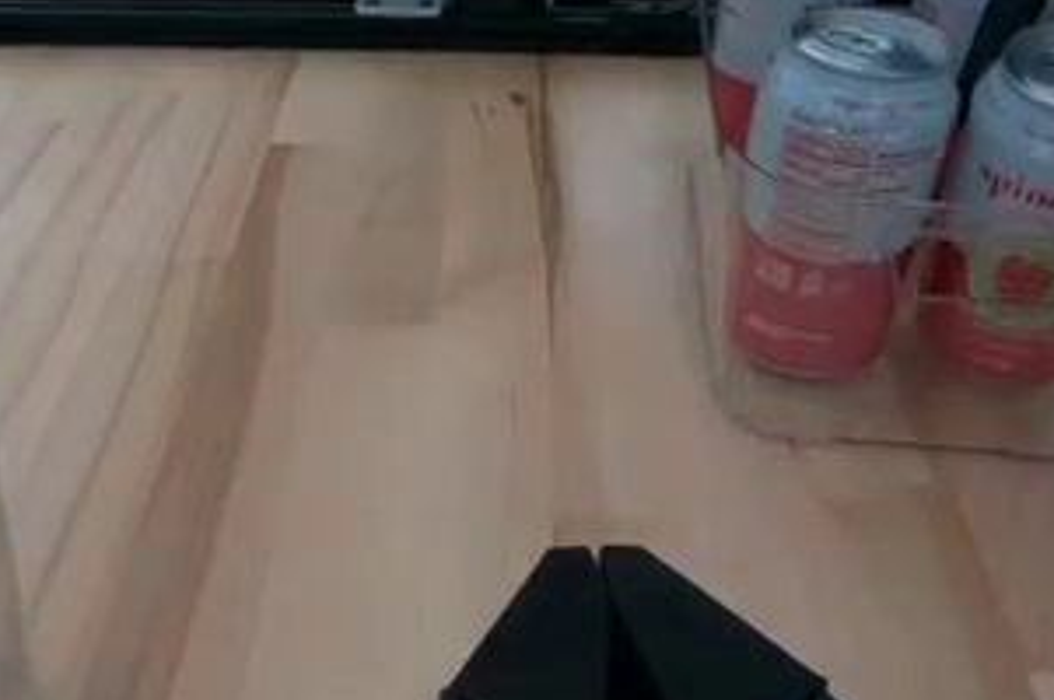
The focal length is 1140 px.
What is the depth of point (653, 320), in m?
0.470
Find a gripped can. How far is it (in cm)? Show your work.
Location: (838, 166)
Edge pixels: (777, 368), (884, 13)
Apparent size = √((884 − 777)² + (368 − 13)²) = 371 px
True size ≈ 12.5 cm
Depth = focal length × true size ÷ apparent size = 1140 × 12.5 ÷ 371 = 38.4 cm
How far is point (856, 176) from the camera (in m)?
0.356
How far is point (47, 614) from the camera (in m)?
0.352
